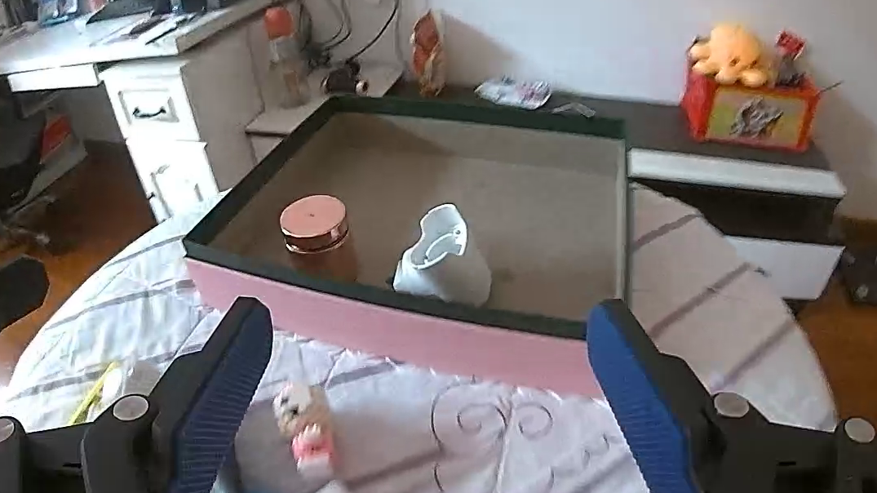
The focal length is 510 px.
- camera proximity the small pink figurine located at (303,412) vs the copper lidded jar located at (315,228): The small pink figurine
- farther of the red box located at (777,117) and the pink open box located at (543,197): The red box
